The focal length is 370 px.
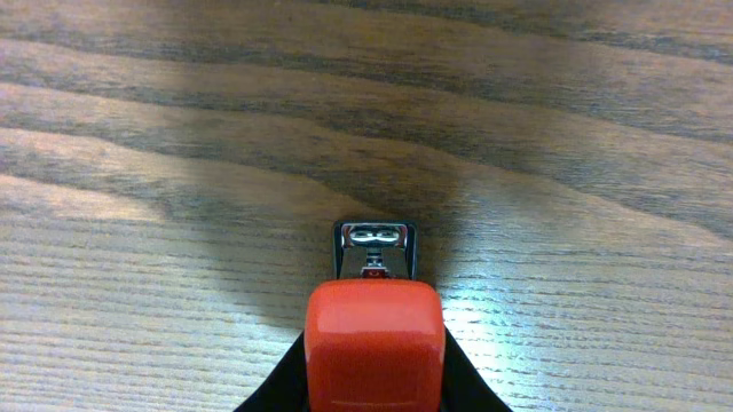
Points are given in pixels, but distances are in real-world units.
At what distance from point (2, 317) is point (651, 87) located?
169mm

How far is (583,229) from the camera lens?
85mm

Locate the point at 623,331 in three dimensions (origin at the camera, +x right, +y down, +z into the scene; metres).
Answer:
(0.065, 0.032, 0.094)

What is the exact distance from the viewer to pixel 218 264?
0.304 ft

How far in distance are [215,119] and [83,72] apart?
2.9 centimetres

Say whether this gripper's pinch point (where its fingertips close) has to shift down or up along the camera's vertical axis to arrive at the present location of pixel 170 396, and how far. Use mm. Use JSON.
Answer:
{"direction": "down", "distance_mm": 23}

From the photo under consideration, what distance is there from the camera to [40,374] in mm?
109

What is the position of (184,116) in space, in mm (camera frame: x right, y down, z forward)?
(-40, -19, 80)

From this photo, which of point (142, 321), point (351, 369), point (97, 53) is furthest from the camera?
point (142, 321)

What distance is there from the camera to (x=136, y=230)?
90mm

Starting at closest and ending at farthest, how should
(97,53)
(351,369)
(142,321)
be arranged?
(351,369) → (97,53) → (142,321)

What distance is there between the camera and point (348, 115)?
0.256ft

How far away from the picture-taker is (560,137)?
0.078 meters

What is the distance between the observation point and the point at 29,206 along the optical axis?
0.089 metres

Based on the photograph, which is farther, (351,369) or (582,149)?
(582,149)

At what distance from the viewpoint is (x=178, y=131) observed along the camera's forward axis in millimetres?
81

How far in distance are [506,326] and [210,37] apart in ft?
0.313

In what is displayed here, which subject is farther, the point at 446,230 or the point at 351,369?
the point at 446,230

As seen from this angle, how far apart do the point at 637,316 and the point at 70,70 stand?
142 millimetres

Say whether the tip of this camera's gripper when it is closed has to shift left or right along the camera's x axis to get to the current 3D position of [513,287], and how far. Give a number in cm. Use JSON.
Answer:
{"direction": "right", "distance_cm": 3.6}

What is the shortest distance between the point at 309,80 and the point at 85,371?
107 millimetres

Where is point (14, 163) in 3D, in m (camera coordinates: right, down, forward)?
(-0.082, -0.010, 0.085)

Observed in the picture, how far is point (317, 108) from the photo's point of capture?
0.255ft

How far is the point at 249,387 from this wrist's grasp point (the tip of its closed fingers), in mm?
40

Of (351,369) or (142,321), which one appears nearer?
(351,369)

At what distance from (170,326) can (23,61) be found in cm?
7.0

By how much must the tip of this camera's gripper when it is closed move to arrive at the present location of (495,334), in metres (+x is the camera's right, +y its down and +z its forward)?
(0.034, 0.000, 0.001)
